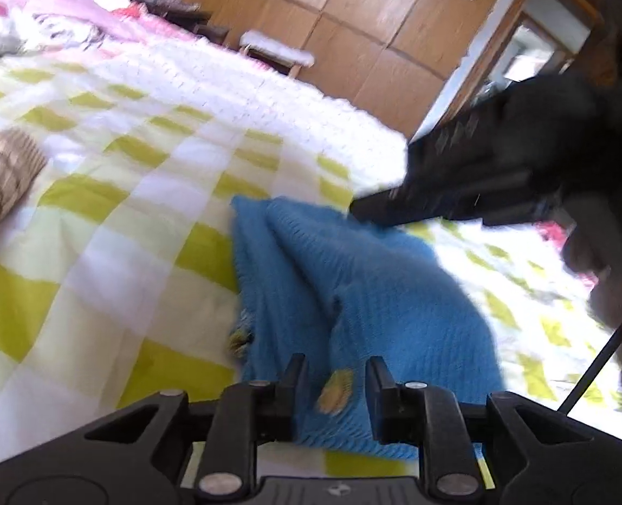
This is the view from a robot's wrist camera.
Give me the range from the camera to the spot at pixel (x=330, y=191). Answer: 49.1 cm
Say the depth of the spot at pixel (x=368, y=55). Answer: 206.5 cm
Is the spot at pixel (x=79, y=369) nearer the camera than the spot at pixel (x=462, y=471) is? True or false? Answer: false
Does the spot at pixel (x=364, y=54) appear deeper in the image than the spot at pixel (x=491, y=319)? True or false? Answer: true
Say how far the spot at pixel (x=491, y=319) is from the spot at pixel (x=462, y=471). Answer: 40.0 cm
